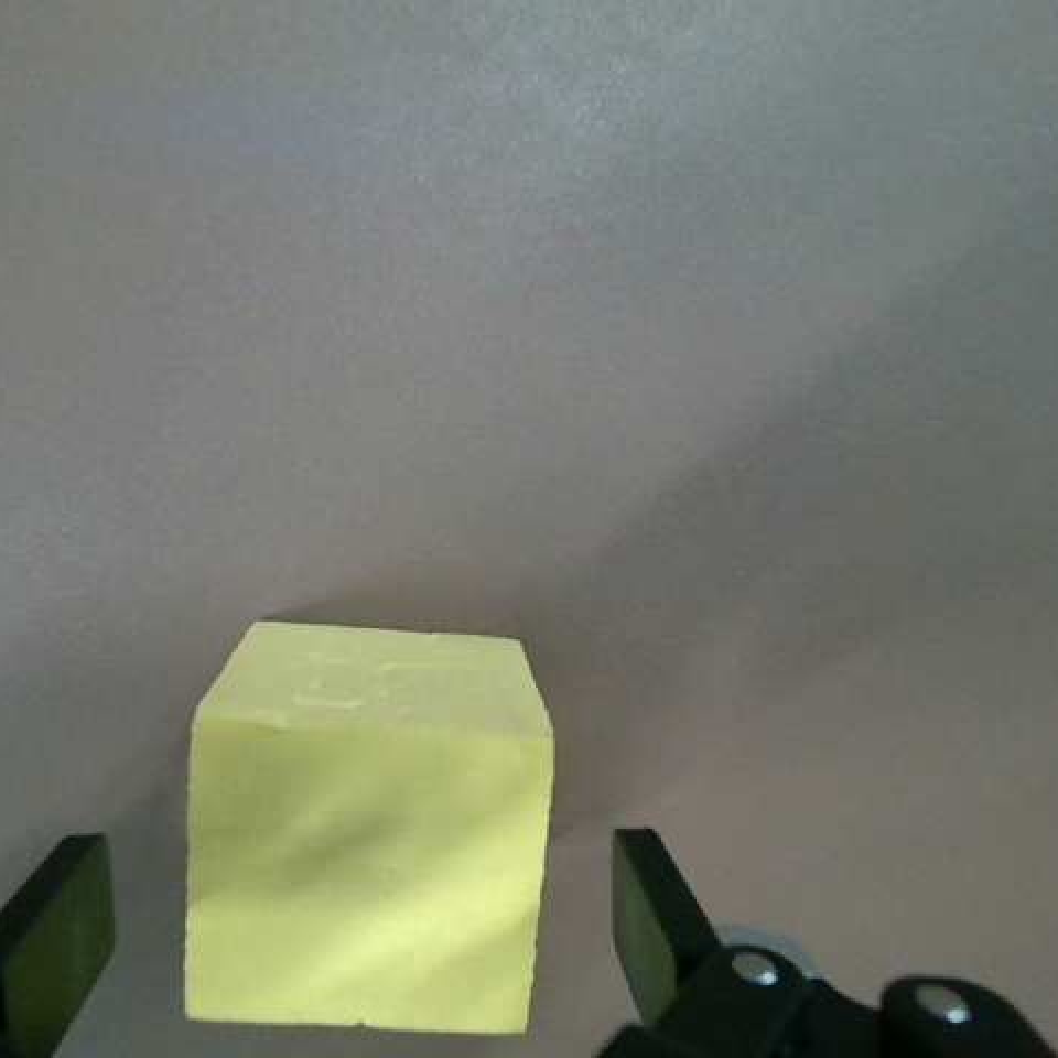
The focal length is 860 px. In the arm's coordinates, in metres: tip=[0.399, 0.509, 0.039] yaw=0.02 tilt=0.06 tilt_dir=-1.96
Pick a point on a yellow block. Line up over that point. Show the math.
Yellow block: pixel (366, 862)
Where the gripper would land: (363, 842)
Error right in the image ≈ 0.002 m
Error up in the image ≈ 0.007 m (measured parallel to the ground, though from here the point appears below the landing spot)
Image right, in the arm's axes = (cos(yaw), sin(yaw)) = (cos(0.02), sin(0.02)) = (1.000, 0.020)
Image up, in the arm's axes = (-sin(yaw), cos(yaw)) = (-0.020, 1.000)
Move = error right × image right + error up × image up = 0.002 × (1.000, 0.020) + 0.007 × (-0.020, 1.000) = (0.002, 0.007) m
Target = tip + move = (0.399, 0.509) + (0.002, 0.007) = (0.401, 0.516) m
Length of the move = √(0.002² + 0.007²) = 0.007 m
Lined up already (within 0.02 m)? 0.007 < 0.02, so yes
